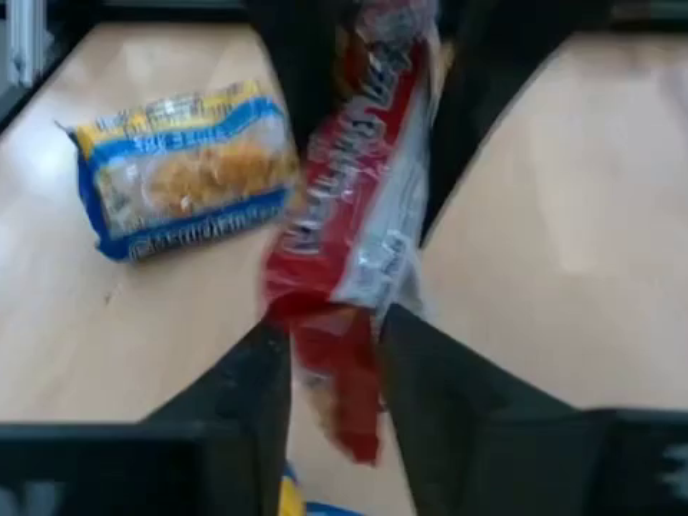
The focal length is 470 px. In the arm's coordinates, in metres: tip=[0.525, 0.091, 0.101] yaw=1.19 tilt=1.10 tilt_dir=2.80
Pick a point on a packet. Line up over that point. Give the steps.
Packet: at (356, 187)
Spot straight below the gripper: (326, 335)
Error right in the image ~ 0.008 m
Error up in the image ~ 0.026 m
Image right, in the arm's axes = (cos(yaw), sin(yaw)) = (cos(1.19), sin(1.19)) = (0.372, 0.928)
Image up, in the arm's axes = (-sin(yaw), cos(yaw)) = (-0.928, 0.372)
Move = error right * image right + error up * image up = 0.008 * (0.372, 0.928) + 0.026 * (-0.928, 0.372) = (-0.021, 0.017) m
Goal = tip + move = (0.525, 0.091) + (-0.021, 0.017) = (0.504, 0.108) m
Length of the move = sqrt((-0.021)**2 + 0.017**2) = 0.027 m
Lined up before moving (within 0.02 m)? 0.027 >= 0.02, so no
